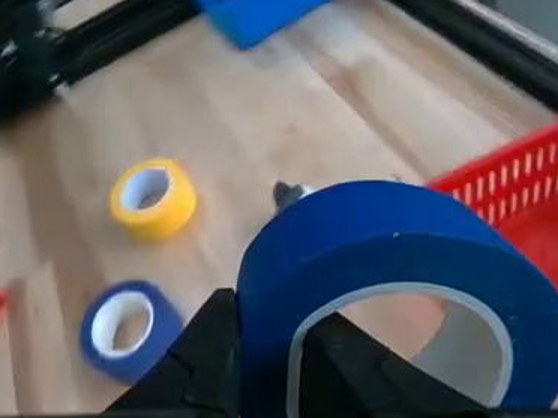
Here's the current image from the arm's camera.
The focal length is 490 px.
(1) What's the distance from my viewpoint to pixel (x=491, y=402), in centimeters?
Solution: 10.3cm.
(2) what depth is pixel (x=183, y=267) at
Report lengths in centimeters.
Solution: 33.7cm.
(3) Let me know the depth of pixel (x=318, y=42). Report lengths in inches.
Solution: 17.7in.
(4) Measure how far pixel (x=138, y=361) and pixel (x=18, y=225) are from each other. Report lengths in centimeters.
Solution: 20.4cm.
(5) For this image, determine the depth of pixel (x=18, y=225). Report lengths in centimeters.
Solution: 40.1cm.
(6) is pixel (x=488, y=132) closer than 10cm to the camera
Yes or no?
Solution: No.
